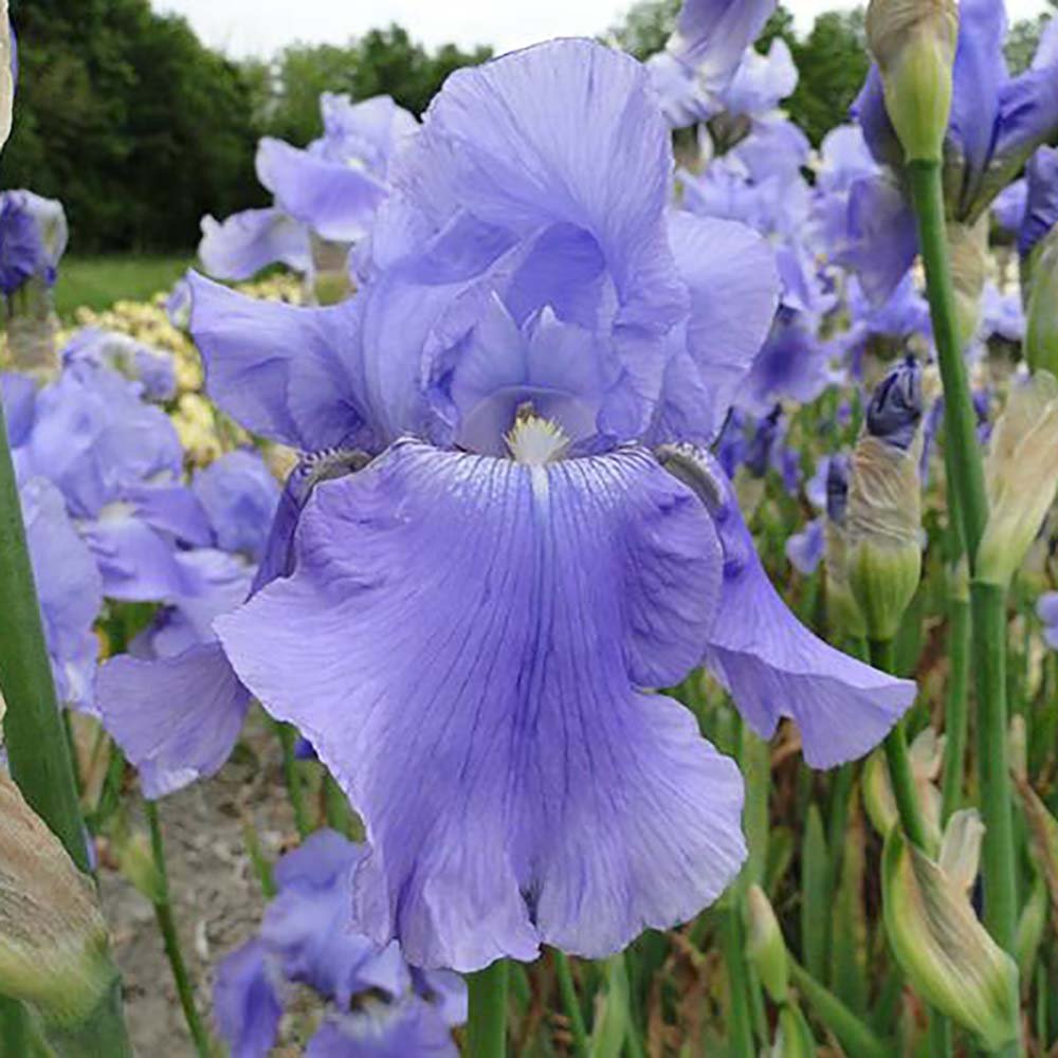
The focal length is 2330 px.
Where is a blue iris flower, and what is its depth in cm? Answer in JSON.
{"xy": [527, 529], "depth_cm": 34.5}
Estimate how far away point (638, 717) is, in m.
0.34
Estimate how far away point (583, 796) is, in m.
0.33
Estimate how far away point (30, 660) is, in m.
0.34
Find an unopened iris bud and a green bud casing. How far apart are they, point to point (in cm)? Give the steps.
Unopened iris bud: at (887, 504), depth: about 49.8 cm
Green bud casing: at (947, 946), depth: about 45.6 cm
Difference in the image plane: about 8.7 cm
Depth difference = 49.8 - 45.6 = 4.2 cm
Distance = sqrt(difference in the image plane^2 + depth difference^2) = sqrt(8.7^2 + 4.2^2) = 9.7 cm
